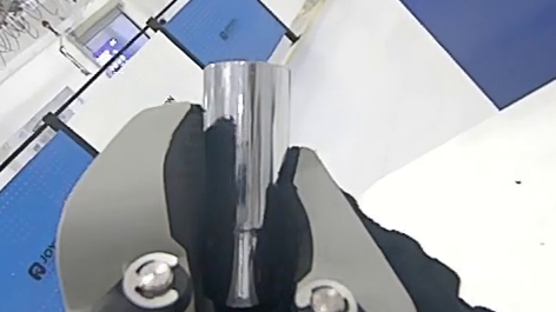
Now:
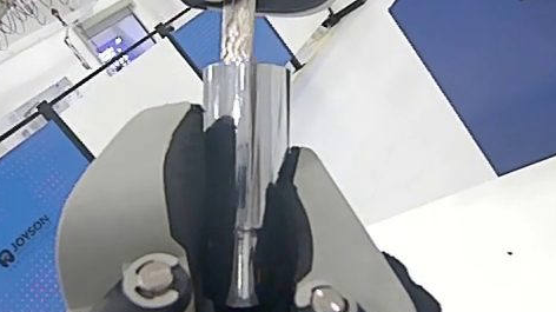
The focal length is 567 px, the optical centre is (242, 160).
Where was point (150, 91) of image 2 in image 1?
[148, 85]
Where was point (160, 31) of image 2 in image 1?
[152, 25]
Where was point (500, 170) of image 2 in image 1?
[500, 104]
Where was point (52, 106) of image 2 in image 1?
[58, 116]
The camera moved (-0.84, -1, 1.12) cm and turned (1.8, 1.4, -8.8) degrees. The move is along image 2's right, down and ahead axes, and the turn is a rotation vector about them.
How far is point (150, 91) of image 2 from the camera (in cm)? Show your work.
Match in image 1: (148, 85)
Lens distortion: small
Without the rotation = (148, 85) rotated by (-1.8, -1.4, 8.8) degrees = (145, 88)
Parallax in x = 145 − 150 = -5 px, too small to triangulate
Depth by eye ≈ 435.6 cm
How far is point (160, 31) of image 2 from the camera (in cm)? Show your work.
Match in image 1: (152, 25)
Lens distortion: small
Without the rotation = (152, 25) rotated by (-1.8, -1.4, 8.8) degrees = (159, 30)
Parallax in x = 159 − 160 = -1 px, too small to triangulate
Depth by eye ≈ 470.1 cm
